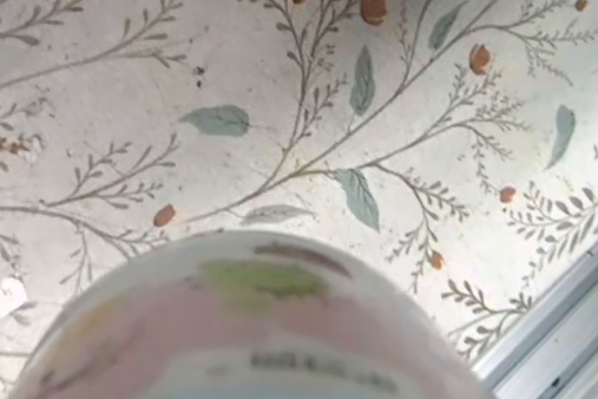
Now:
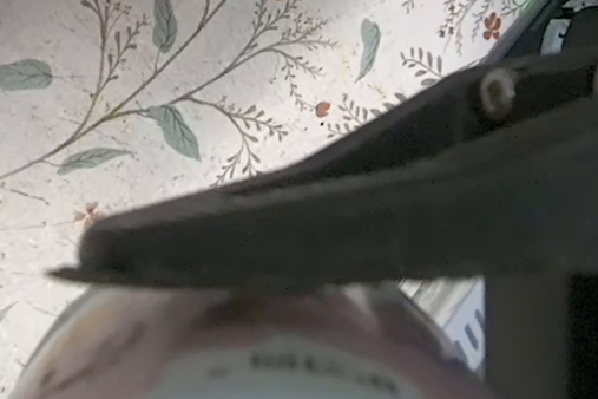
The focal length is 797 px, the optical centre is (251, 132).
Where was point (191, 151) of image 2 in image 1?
[371, 220]
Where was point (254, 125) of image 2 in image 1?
[436, 202]
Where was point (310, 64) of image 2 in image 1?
[501, 145]
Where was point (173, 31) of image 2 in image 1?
[371, 94]
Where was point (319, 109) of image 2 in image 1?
[503, 193]
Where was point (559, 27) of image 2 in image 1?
out of view
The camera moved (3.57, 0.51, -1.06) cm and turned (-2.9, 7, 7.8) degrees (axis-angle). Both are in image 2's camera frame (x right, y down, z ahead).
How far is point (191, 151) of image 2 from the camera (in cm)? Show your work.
In image 1: (371, 220)
Lens distortion: small, but non-square pixels can throw off triangulation
Depth ~ 32.3 cm
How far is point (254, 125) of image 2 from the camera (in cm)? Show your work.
In image 1: (436, 202)
Lens distortion: small
Without the rotation = (436, 202) rotated by (2.9, -7, -7.8) degrees = (341, 142)
Parallax in x = 341 - 254 = 87 px
Pixels from centre = 341 - 251 = 90 px
Depth = (focal length * move right - pixels from centre * move ahead) / parallax = (797 * 3.57 - 90 * (-1.06)) / 87 = (2845.29 - (-95.4)) / 87 = 2940.69 / 87 = 33.8 cm
